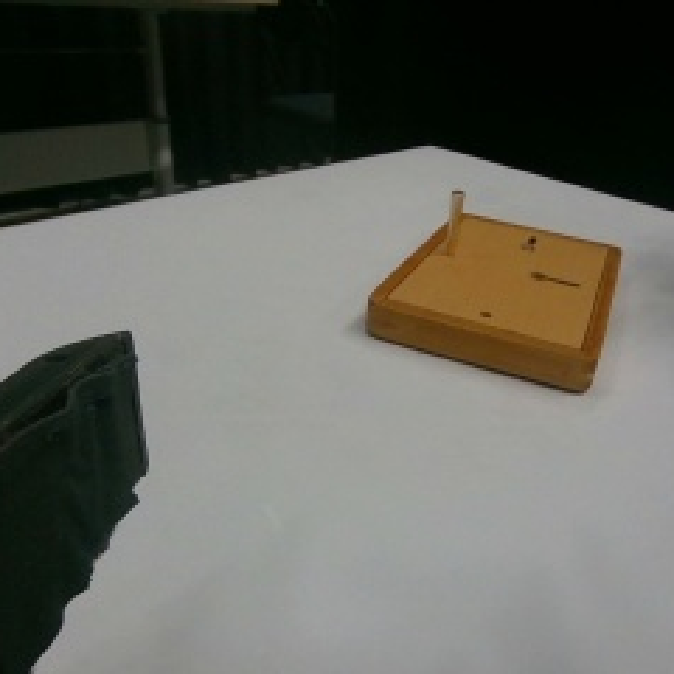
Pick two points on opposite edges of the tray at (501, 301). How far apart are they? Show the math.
True span ≈ 11.9 cm
Edge pixels: (406, 261), (608, 319)
Span in the image = √((608 - 406)² + (319 - 261)²) = 210 px
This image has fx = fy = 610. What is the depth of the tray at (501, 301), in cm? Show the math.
Distance from the camera = focal length · true span / span in the image = 610 · 11.9 / 210 = 34.6 cm
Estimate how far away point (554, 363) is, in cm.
29.1
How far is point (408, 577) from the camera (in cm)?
19.7
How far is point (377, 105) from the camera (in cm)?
123.5
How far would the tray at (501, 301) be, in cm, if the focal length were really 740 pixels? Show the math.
Distance from the camera = focal length · true span / span in the image = 740 · 11.9 / 210 = 41.9 cm
